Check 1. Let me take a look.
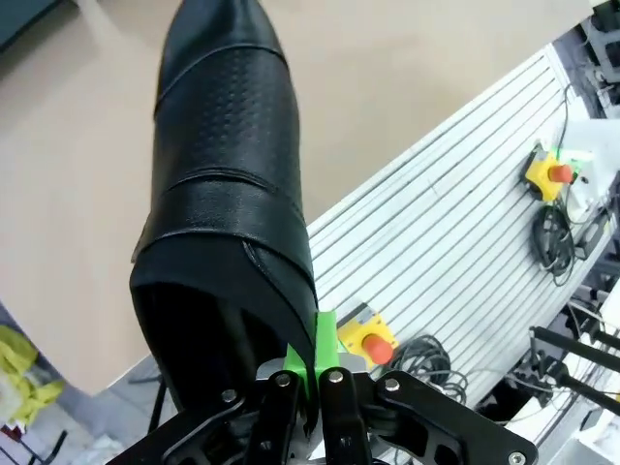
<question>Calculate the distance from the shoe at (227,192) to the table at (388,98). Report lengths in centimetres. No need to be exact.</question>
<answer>about 33 cm</answer>
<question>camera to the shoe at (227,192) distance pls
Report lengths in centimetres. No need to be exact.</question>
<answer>about 13 cm</answer>
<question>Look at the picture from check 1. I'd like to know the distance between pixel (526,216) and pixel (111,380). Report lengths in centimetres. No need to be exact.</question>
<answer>about 80 cm</answer>
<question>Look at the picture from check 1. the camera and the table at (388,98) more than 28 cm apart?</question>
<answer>yes</answer>
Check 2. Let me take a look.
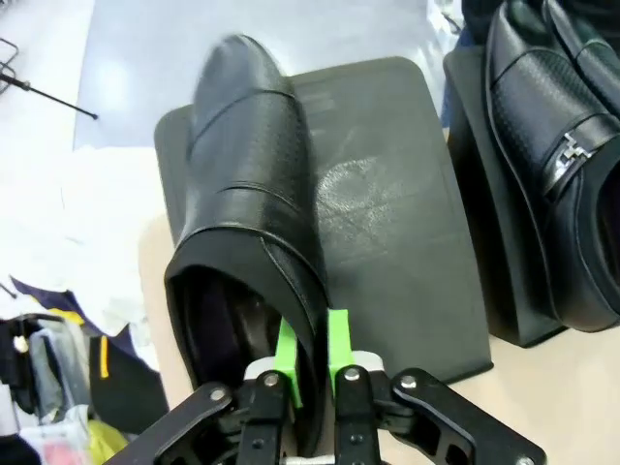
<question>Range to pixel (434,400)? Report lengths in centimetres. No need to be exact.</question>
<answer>about 10 cm</answer>
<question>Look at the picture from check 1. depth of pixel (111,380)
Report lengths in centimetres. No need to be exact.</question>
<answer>about 36 cm</answer>
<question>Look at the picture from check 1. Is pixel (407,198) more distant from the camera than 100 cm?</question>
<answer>no</answer>
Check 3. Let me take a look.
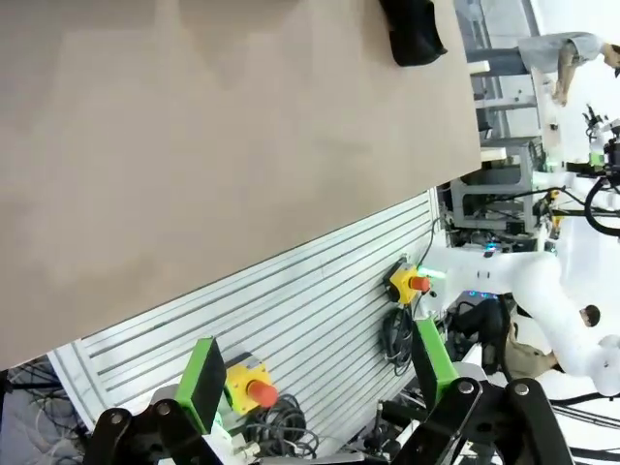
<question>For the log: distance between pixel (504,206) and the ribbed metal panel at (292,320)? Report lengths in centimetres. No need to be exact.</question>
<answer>about 246 cm</answer>
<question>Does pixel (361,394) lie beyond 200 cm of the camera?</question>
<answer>no</answer>
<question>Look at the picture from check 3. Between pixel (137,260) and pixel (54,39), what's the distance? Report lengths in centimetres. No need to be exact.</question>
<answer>about 25 cm</answer>
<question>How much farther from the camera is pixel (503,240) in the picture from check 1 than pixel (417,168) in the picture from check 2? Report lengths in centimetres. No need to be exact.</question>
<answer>41 cm</answer>
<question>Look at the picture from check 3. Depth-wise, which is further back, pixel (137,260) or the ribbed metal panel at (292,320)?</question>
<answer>the ribbed metal panel at (292,320)</answer>
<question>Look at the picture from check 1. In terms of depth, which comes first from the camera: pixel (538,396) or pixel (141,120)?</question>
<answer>pixel (141,120)</answer>
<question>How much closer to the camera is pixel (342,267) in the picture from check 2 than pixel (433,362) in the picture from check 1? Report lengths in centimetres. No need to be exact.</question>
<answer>37 cm</answer>
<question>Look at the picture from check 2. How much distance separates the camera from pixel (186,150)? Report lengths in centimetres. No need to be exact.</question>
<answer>about 24 cm</answer>
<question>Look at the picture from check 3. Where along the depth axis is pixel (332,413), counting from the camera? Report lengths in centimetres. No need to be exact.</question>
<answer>about 79 cm</answer>
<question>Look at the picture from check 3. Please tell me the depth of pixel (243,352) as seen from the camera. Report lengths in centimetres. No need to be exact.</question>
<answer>about 60 cm</answer>
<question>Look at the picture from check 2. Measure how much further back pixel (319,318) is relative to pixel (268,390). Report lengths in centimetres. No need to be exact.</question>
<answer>about 4 cm</answer>
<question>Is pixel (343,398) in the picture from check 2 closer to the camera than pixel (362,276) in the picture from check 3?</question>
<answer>yes</answer>
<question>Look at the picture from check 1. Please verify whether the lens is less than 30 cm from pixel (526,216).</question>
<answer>no</answer>
